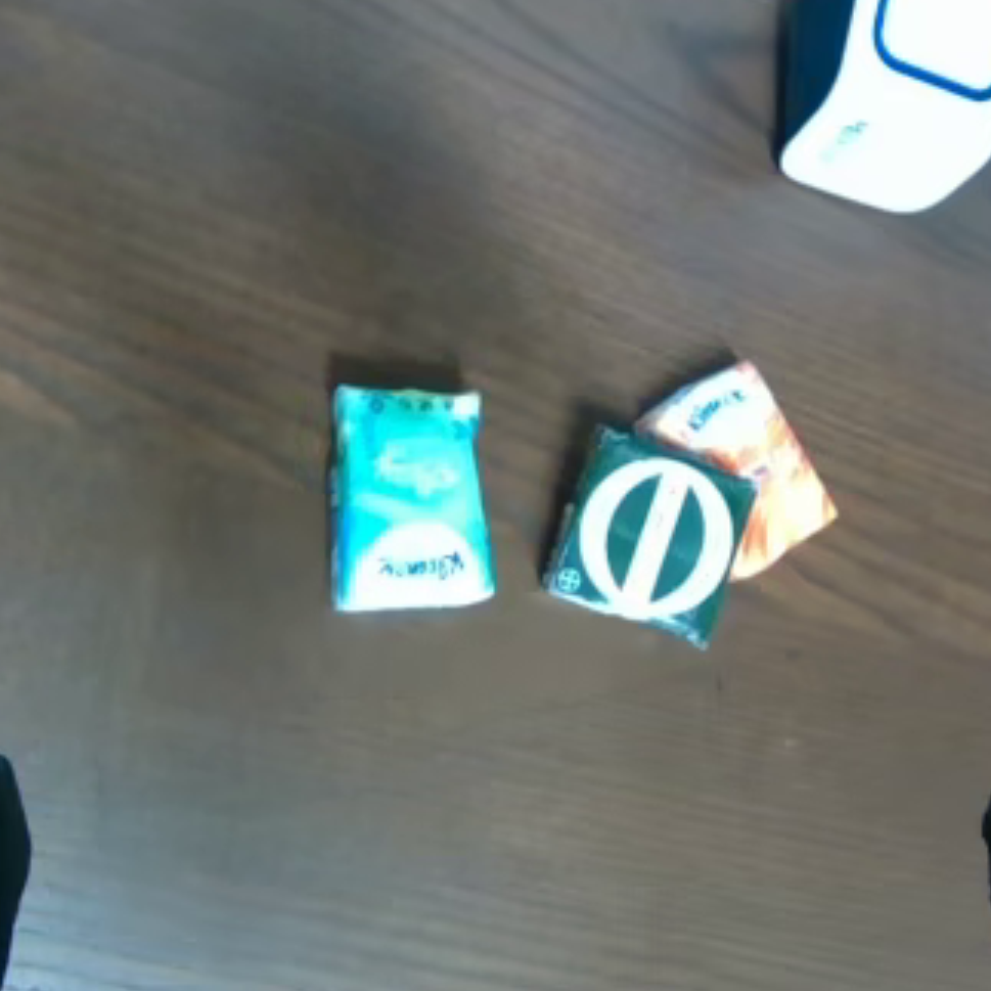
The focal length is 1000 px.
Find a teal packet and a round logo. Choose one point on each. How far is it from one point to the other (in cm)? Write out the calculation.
Teal packet: pixel (412, 535), depth ≈ 33.0 cm
Round logo: pixel (685, 489), depth ≈ 36.0 cm
Difference in the image plane ≈ 9.7 cm
Depth difference = 36.0 − 33.0 = 3.0 cm
Distance = √(difference in the image plane² + depth difference²) = √(9.7² + 3.0²) = 10.2 cm
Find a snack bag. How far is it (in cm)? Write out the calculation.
Location: (719, 421)
Opposite edges: (691, 387), (791, 545)
Span in the image = √((791 − 691)² + (545 − 387)²) = 187 px
Actual span ≈ 7.3 cm
Distance from the camera = focal length × actual span ÷ span in the image = 1000 × 7.3 ÷ 187 = 39.0 cm
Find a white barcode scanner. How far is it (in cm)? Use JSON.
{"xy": [909, 13], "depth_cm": 41.6}
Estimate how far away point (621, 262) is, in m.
0.422
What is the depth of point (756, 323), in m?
0.440
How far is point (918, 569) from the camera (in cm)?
44.1
